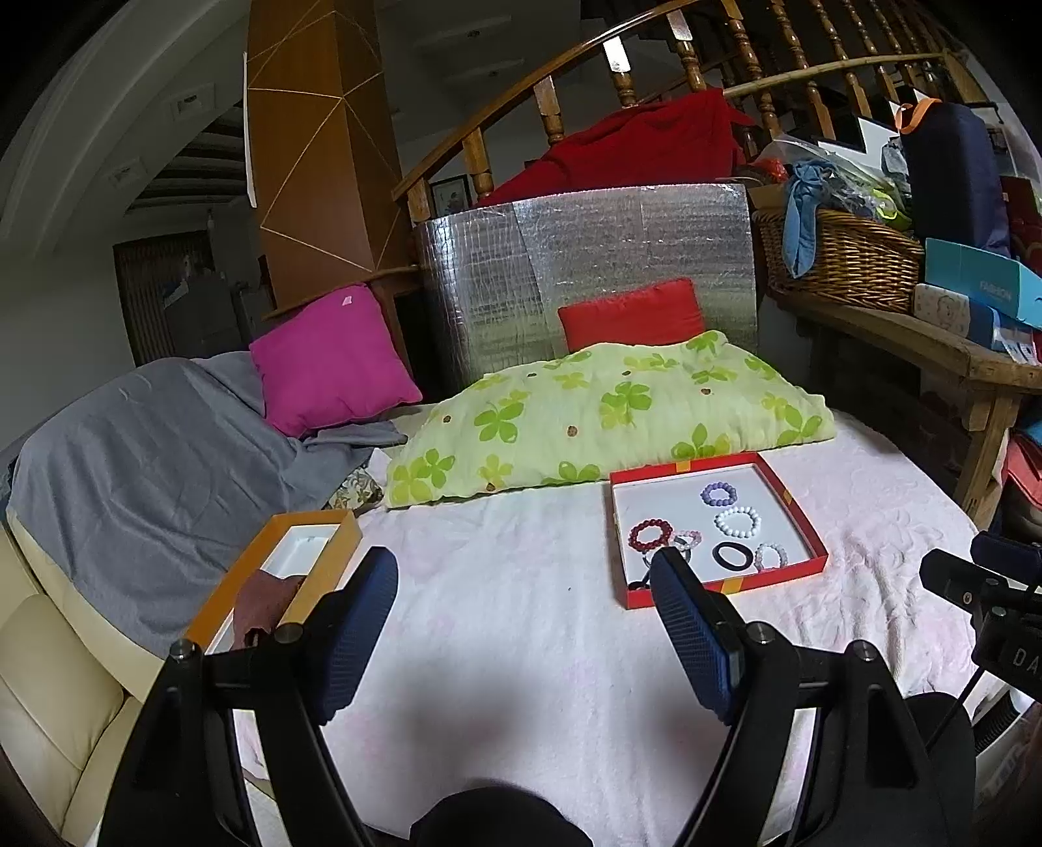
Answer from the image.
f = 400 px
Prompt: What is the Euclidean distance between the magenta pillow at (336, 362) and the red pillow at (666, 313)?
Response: 90.2 cm

